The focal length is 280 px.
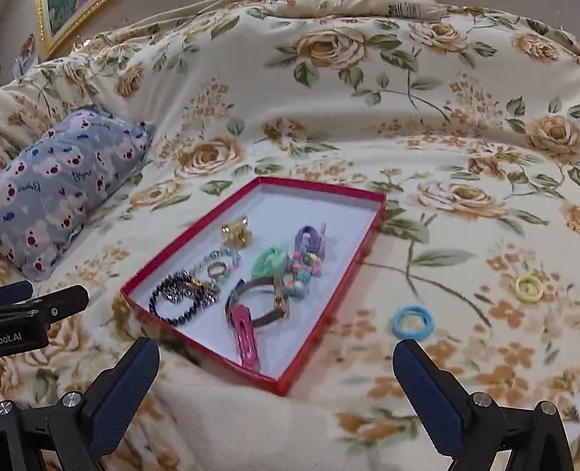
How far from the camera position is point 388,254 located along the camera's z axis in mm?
307

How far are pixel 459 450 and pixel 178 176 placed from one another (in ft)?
2.30

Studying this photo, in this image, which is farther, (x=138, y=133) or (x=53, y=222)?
(x=138, y=133)

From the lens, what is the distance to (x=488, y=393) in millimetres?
134

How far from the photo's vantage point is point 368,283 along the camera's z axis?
0.27 meters

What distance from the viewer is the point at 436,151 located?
0.50 metres

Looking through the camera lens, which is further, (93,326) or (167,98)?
(167,98)

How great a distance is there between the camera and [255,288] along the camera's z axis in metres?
0.29

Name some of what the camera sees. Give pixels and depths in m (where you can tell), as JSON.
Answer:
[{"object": "red tray", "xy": [329, 249], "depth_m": 0.325}, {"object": "watch", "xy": [268, 301]}, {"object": "bed", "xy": [359, 96], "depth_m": 0.561}, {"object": "pink clip", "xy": [246, 333], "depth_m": 0.221}]

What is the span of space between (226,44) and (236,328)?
667 mm

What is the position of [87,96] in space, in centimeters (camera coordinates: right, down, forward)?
(-66.1, -48.7, 67.3)

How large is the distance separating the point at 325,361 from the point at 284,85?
0.59 meters

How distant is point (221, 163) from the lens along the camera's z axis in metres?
0.63

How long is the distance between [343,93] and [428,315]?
0.52m

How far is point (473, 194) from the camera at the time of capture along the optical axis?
37.3 cm

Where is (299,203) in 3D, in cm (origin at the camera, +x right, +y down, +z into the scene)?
(1.5, -4.7, 42.0)

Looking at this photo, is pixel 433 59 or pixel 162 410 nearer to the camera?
pixel 162 410

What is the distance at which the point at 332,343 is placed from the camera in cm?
21.9
